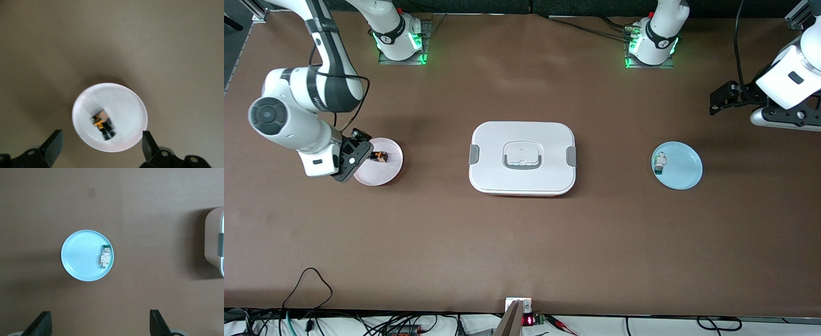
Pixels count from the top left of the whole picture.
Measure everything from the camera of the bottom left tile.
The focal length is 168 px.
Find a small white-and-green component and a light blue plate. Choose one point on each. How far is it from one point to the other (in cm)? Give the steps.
Small white-and-green component: at (104, 256), depth ≈ 56.8 cm
Light blue plate: at (78, 257), depth ≈ 59.9 cm
Offset across the image ≈ 9.6 cm
Depth offset = 59.9 − 56.8 = 3.1 cm
Distance = √(offset across the image² + depth offset²) = √(9.6² + 3.1²) = 10.1 cm
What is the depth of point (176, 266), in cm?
60.9
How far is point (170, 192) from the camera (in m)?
0.559
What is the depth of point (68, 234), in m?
0.587
